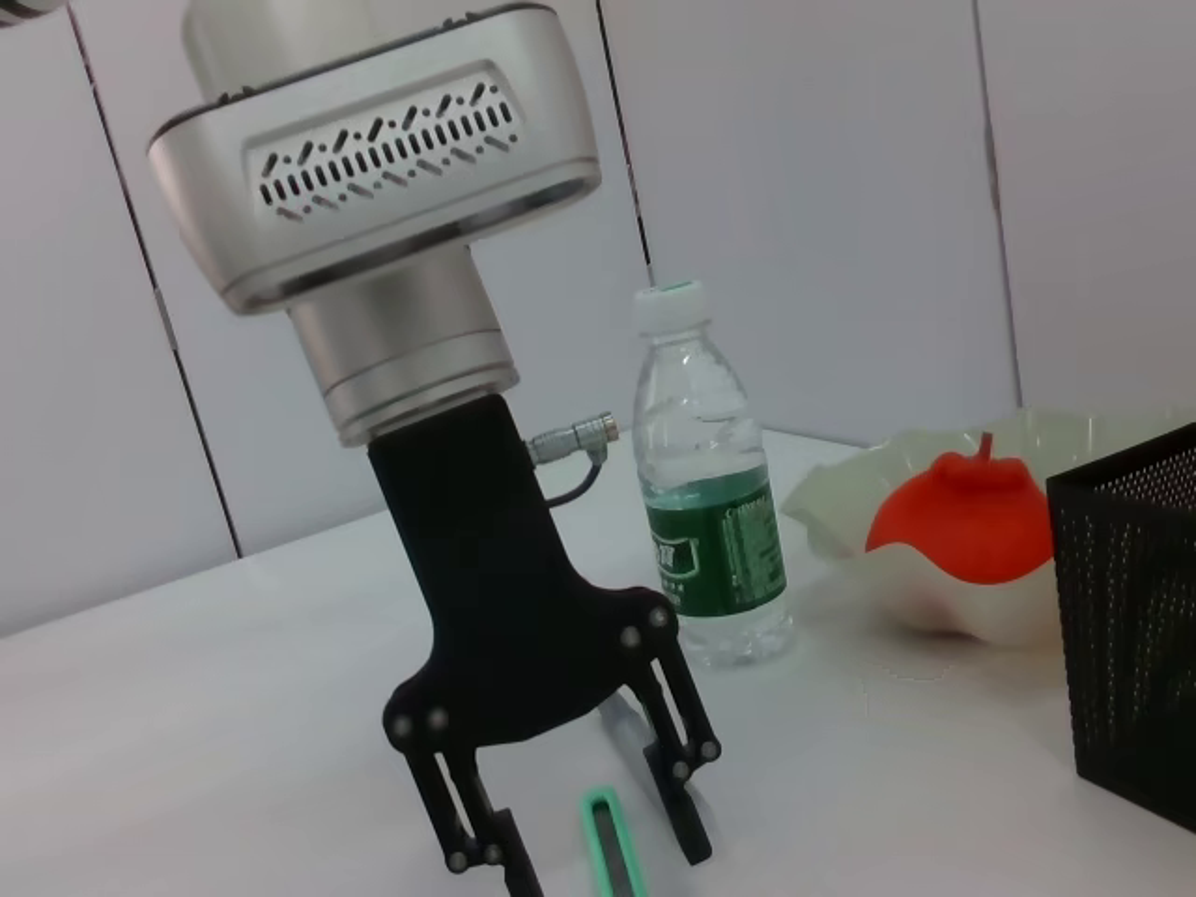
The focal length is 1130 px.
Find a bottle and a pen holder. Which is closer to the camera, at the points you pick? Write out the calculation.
Bottle: at (699, 440), depth ≈ 49.9 cm
Pen holder: at (1124, 509), depth ≈ 34.0 cm
Compare the depths: 34.0 < 49.9
Answer: pen holder
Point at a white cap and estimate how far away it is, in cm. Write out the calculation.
Location: (669, 309)
Edge pixels: (636, 315), (706, 302)
Size in the image = √((706 − 636)² + (315 − 302)²) = 71 px
True size ≈ 3.1 cm
Distance = focal length × true size ÷ size in the image = 1130 × 3.1 ÷ 71 = 49.3 cm
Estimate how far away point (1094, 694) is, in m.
0.374
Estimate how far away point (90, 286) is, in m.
0.817
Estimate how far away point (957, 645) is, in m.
0.507
